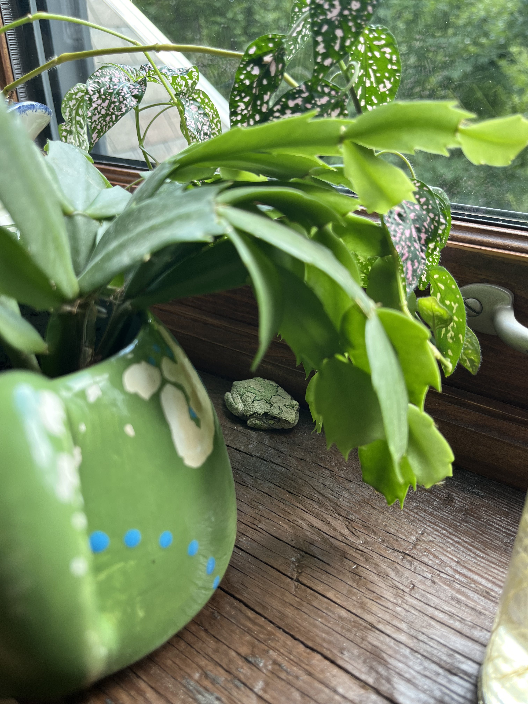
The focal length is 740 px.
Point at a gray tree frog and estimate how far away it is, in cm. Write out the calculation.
Location: (262, 404)
Edges: (228, 391), (298, 417)
Apparent size = sqrt((298 - 228)^2 + (417 - 391)^2) = 75 px
Actual size ≈ 4.0 cm
Distance = focal length * actual size / apparent size = 740 * 4.0 / 75 = 39.5 cm
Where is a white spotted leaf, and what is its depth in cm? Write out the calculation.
Location: (414, 231)
Edges: (408, 291), (418, 182)
Apparent size = sqrt((418 - 408)^2 + (291 - 182)^2) = 109 px
Actual size ≈ 4.3 cm
Distance = focal length * actual size / apparent size = 740 * 4.3 / 109 = 29.2 cm
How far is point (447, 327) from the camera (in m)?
0.314
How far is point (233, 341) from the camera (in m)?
0.441
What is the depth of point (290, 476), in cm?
36.4
